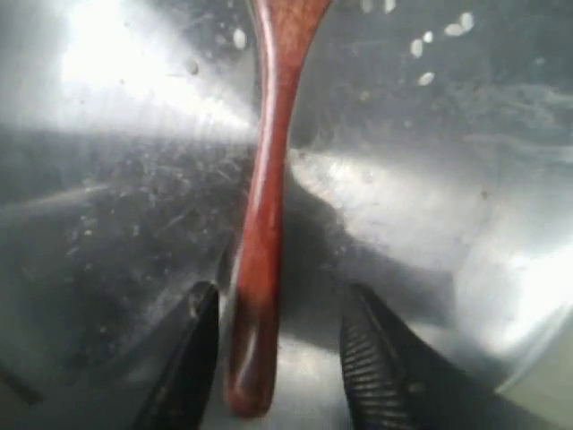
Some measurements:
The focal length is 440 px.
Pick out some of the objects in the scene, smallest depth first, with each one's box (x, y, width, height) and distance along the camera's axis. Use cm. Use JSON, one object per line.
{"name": "red wooden spoon", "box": [226, 0, 104, 417], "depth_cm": 11.2}
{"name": "white rice grain", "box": [233, 28, 14, 22], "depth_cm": 12.4}
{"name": "white rice grain", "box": [459, 12, 16, 20], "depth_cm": 12.6}
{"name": "white rice grain", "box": [444, 23, 22, 14], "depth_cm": 12.7}
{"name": "white rice grain", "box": [410, 39, 13, 19], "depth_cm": 12.8}
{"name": "white rice grain", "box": [418, 72, 17, 14], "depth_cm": 12.9}
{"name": "metal bowl", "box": [0, 0, 573, 428], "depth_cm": 13.3}

